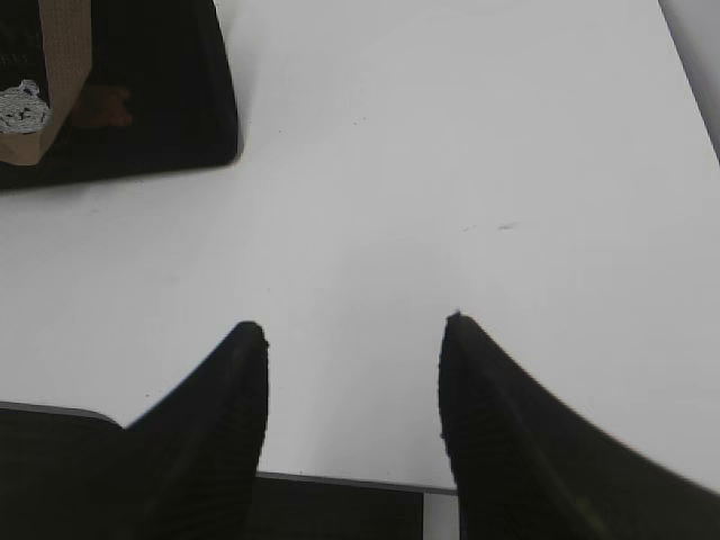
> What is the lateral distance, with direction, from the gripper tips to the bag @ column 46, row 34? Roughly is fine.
About 17 centimeters left, I think.
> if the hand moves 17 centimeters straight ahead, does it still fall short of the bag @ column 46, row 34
yes
